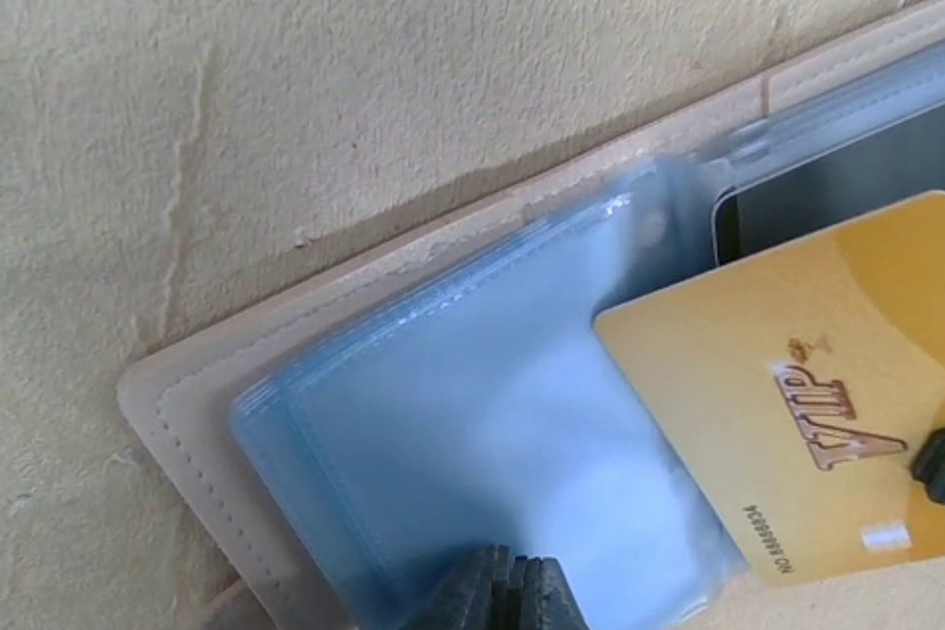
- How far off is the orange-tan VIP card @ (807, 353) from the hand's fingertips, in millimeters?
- about 61 millimeters
